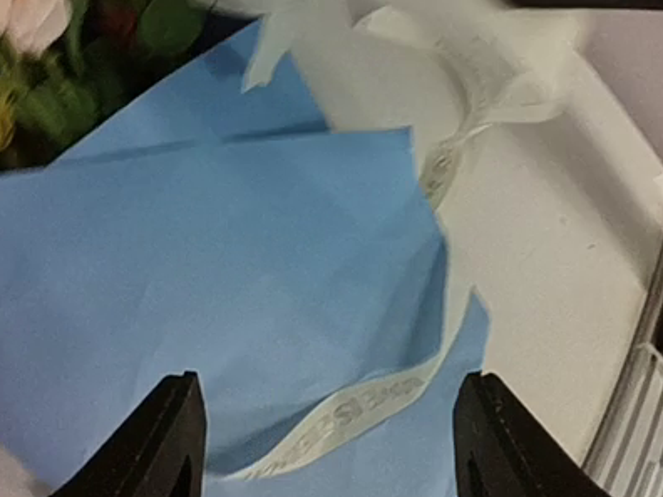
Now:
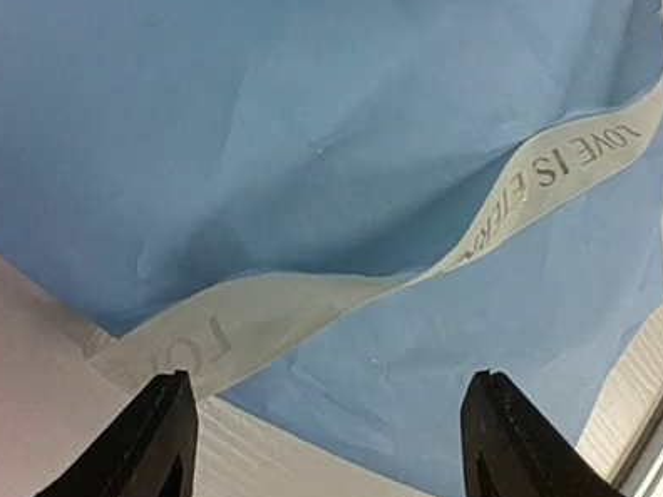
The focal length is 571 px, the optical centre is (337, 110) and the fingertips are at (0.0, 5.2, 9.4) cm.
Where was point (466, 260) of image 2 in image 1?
[285, 469]
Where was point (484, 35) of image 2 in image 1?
[292, 334]
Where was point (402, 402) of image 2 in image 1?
out of view
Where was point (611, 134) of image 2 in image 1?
[402, 385]
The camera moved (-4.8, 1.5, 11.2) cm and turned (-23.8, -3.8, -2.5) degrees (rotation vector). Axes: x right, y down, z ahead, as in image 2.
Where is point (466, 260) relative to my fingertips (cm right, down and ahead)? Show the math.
Match in image 1: (285, 469)
Lens distortion: too large to triangulate
Estimated depth ≈ 15.6 cm
Right of the camera ≈ 3.7 cm
Down from the camera ≈ 4.3 cm
From the fingertips = (right, down, depth) - fingertips = (3.7, 4.3, 15.6) - (0.0, 5.2, 9.4) = (3.7, -0.9, 6.2) cm
Between the fingers? no
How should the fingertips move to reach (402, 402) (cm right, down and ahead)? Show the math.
Match in image 1: out of view, so can't triangulate
Estimated depth ≈ 15.1 cm
Right of the camera ≈ 1.9 cm
Down from the camera ≈ 8.5 cm
From the fingertips = (right, down, depth) - fingertips = (1.9, 8.5, 15.1) - (0.0, 5.2, 9.4) = (1.9, 3.3, 5.7) cm
Between the fingers? no
